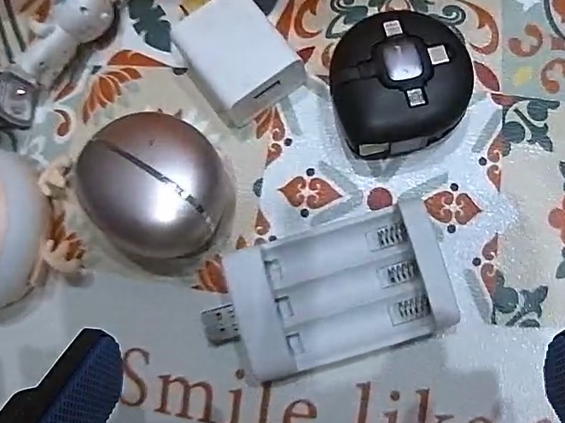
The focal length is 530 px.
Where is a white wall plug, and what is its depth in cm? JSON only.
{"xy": [237, 64], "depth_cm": 19.5}
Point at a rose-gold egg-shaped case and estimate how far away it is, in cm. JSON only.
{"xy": [152, 187], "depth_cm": 17.6}
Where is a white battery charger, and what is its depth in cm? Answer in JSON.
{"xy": [341, 291], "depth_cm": 18.7}
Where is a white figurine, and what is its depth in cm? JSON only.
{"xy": [71, 25], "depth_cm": 20.5}
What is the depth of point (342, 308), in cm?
18.5
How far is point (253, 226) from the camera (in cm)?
20.1
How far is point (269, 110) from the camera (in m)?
0.213
